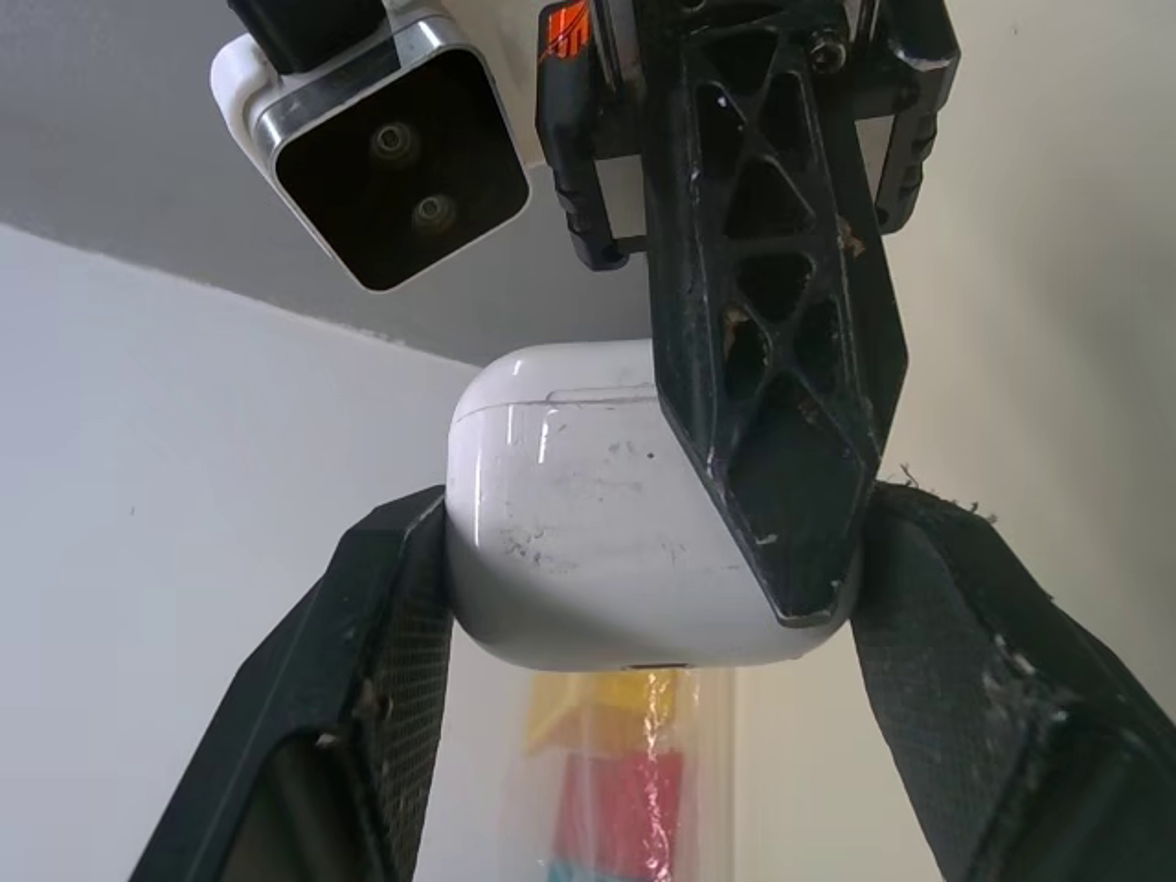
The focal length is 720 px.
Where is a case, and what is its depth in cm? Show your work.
Location: (590, 533)
Endpoints: (643, 340), (656, 665)
Span in the image = sqrt((656 - 643)**2 + (665 - 340)**2) = 325 px
Real span ~ 4.3 cm
Distance from the camera = focal length * real span / span in the image = 720 * 4.3 / 325 = 9.5 cm
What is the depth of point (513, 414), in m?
0.093
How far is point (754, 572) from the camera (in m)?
0.077
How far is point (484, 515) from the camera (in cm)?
8.9
